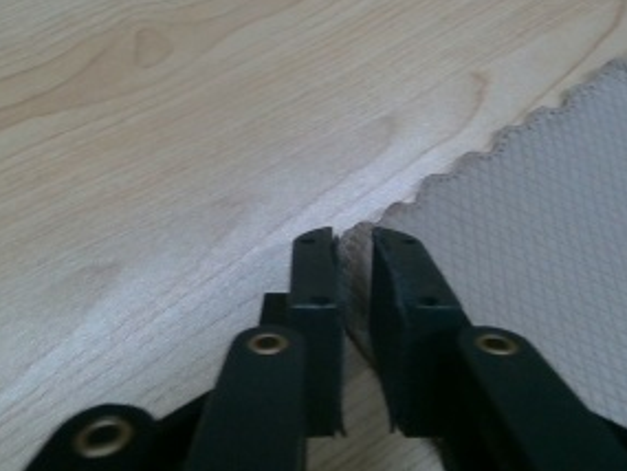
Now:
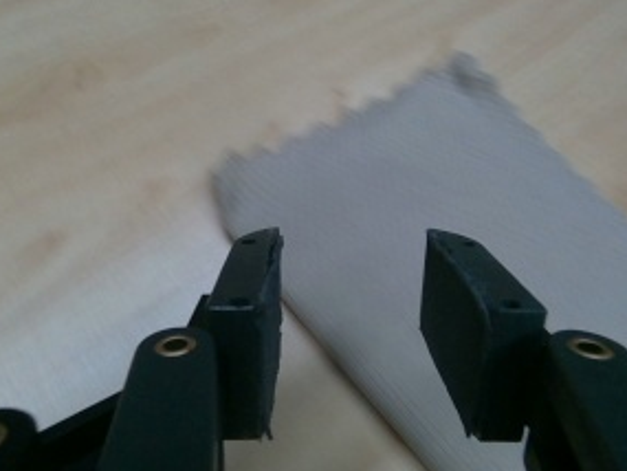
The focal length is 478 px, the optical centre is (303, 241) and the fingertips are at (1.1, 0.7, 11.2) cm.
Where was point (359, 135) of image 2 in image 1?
[516, 156]
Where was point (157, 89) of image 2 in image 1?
[239, 67]
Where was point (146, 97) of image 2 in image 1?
[225, 79]
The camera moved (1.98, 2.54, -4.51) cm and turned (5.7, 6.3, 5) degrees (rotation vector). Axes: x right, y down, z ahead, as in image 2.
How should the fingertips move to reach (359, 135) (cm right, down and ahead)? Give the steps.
Match in image 1: (516, 156)
Lens distortion: small
With the camera's turn undone = (516, 156) rotated by (-5.7, -6.3, -5) degrees = (448, 192)
Shift in x = 448 - 359 = 89 px
Pixels from centre = 448 - 303 = 145 px
Depth = (focal length · move right - pixels from centre · move ahead) / shift = (478 · 1.98 - 145 · (-4.51)) / 89 = (946.44 - (-653.95)) / 89 = 1600.39 / 89 = 18.0 cm
Right of the camera = (x - centre x) · depth / focal length = (359 - 303) · 18.0 / 478 = 2.1 cm
Down from the camera = (y - centre y) · depth / focal length = (135 - 241) · 18.0 / 478 = -4.0 cm
From the fingertips = (right, down, depth) - fingertips = (2.1, -4.0, 18.0) - (1.1, 0.7, 11.2) = (1.0, -4.7, 6.8) cm
Would the fingertips close on that exact spot? no
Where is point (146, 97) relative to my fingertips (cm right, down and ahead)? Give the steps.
Match in image 1: (225, 79)
Lens distortion: small
With the camera's turn undone = (225, 79) rotated by (-5.7, -6.3, -5) degrees = (161, 137)
Shift in y = 137 - 97 = 40 px
Pixels from centre = 137 - 241 = -104 px
Depth = (focal length · move down - pixels from centre · move ahead) / shift = (478 · 2.54 - (-104) · (-4.51)) / 40 = (1214.12 - 469.04) / 40 = 745.08 / 40 = 18.6 cm
Right of the camera = (x - centre x) · depth / focal length = (146 - 303) · 18.6 / 478 = -6.1 cm
Down from the camera = (y - centre y) · depth / focal length = (97 - 241) · 18.6 / 478 = -5.6 cm
From the fingertips = (right, down, depth) - fingertips = (-6.1, -5.6, 18.6) - (1.1, 0.7, 11.2) = (-7.2, -6.3, 7.4) cm
Would the fingertips close on that exact spot? no
